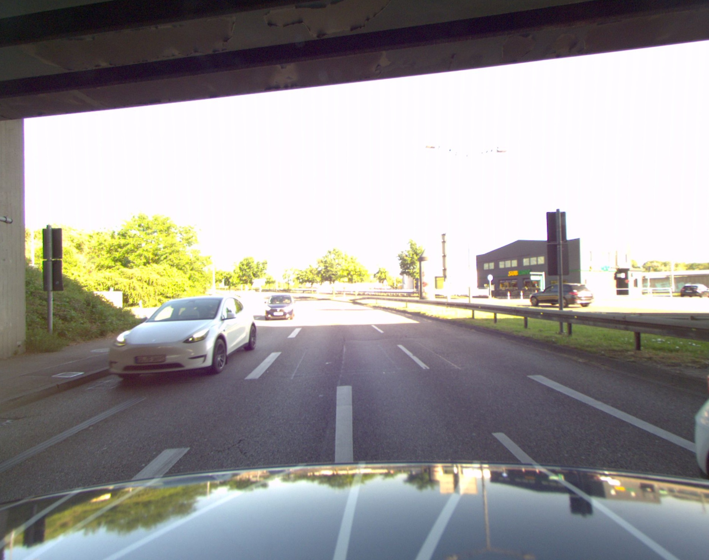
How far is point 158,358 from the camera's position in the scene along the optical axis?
20.0 ft

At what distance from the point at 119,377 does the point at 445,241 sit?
69.9 feet

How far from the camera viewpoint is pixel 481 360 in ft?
24.5

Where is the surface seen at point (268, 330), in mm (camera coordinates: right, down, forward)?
(-4058, 2410, 16250)

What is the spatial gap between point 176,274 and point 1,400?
4477cm

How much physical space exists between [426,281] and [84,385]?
28205 millimetres

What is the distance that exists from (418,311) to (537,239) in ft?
110

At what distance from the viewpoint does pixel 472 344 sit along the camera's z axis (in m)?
9.67

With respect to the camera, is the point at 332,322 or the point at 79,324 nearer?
the point at 79,324

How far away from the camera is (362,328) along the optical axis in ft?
49.8

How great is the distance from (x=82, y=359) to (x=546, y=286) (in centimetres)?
4852

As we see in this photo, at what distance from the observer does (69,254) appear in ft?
148

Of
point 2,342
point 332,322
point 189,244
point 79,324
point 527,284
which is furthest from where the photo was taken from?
point 189,244

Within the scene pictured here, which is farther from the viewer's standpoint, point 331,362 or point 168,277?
point 168,277

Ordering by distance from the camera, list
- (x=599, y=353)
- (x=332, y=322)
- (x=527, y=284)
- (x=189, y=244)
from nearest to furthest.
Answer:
(x=599, y=353)
(x=332, y=322)
(x=527, y=284)
(x=189, y=244)

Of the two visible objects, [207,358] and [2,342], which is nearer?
[207,358]

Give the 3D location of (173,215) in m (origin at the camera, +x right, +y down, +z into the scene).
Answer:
(-30.26, -10.73, 58.76)

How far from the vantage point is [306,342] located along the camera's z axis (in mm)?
11444

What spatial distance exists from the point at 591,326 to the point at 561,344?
1008 mm

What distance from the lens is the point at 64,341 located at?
10308mm

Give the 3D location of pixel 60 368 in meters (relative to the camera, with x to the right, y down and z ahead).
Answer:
(-6.57, 2.00, 7.74)

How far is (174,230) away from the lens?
63336mm

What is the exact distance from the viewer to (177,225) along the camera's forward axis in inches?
2263
